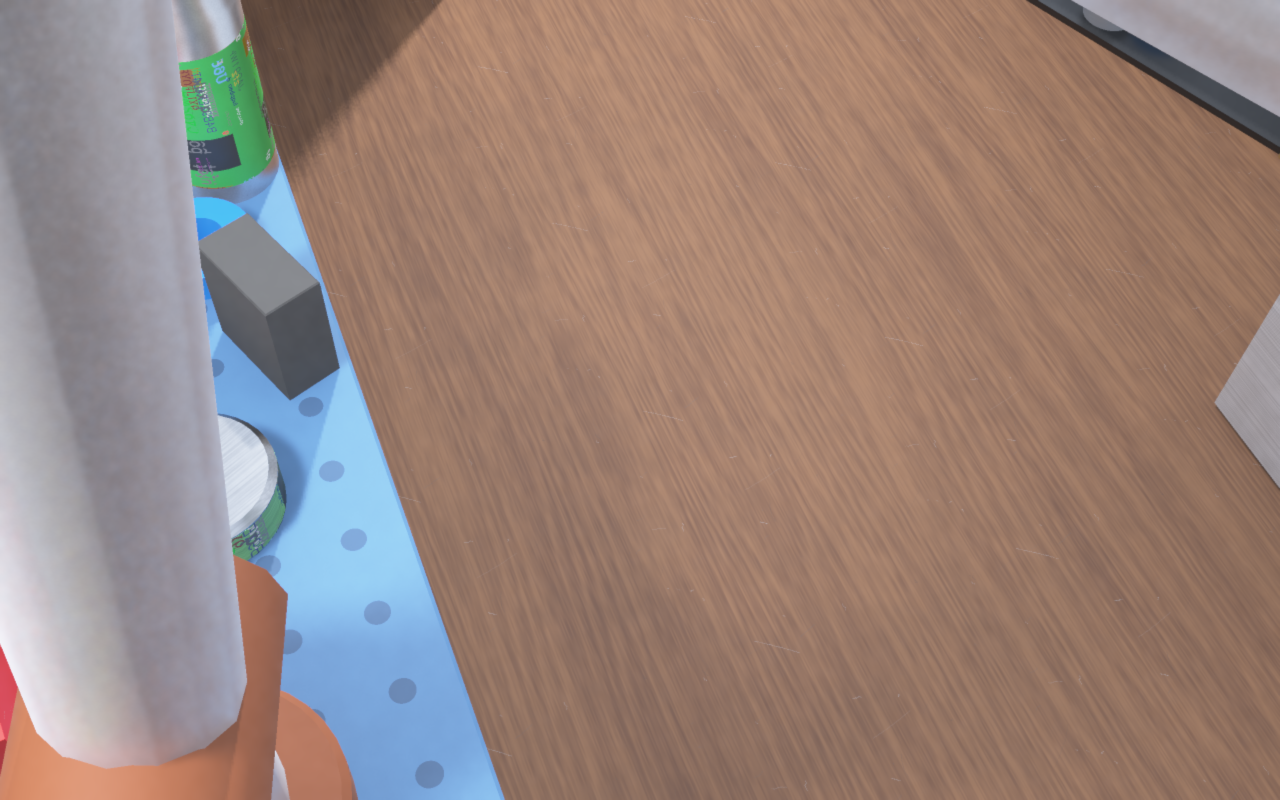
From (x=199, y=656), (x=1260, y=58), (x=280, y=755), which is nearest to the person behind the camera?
(x=1260, y=58)

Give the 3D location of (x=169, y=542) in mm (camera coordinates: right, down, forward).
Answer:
(-131, 40, 402)

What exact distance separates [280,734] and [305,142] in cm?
124.1

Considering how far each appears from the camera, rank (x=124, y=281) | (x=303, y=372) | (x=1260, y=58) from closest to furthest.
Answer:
(x=1260, y=58) → (x=124, y=281) → (x=303, y=372)

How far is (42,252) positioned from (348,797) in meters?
0.412

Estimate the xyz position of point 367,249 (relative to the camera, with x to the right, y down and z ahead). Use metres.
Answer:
(-0.318, -0.176, 1.683)

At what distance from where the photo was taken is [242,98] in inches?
33.37

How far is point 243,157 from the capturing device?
877 millimetres

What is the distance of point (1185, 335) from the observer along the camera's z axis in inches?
64.63

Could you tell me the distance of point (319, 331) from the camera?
79.2 cm

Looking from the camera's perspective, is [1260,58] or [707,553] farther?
[707,553]

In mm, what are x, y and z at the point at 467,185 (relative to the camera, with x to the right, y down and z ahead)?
(-209, -260, 1747)

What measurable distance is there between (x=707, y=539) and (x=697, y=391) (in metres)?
0.186

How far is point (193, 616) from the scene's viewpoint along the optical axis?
445 millimetres

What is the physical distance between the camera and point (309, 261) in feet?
2.870

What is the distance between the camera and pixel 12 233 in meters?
0.285

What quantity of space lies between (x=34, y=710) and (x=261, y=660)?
0.091 metres

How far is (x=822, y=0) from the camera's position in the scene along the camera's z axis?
1.969 meters

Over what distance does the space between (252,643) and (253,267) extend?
0.276m

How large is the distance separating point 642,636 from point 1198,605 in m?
0.557

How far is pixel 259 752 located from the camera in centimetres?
54.2

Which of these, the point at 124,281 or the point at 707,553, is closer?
the point at 124,281

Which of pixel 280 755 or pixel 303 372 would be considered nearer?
pixel 280 755
